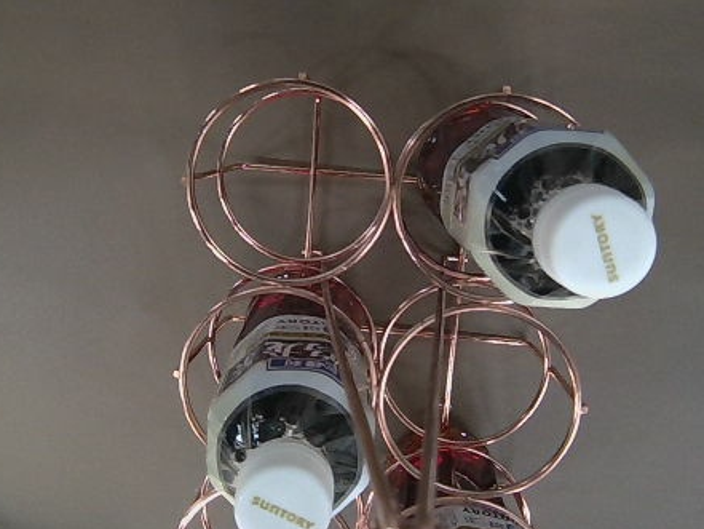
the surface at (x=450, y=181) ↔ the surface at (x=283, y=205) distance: 0.15 m
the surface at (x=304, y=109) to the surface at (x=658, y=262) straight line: 0.21 m
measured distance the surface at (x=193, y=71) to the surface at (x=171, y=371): 0.18 m
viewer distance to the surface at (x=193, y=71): 0.42 m
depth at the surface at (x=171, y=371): 0.45 m
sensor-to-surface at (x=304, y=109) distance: 0.42 m
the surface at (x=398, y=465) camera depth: 0.40 m
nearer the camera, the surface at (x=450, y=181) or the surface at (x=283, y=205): The surface at (x=450, y=181)
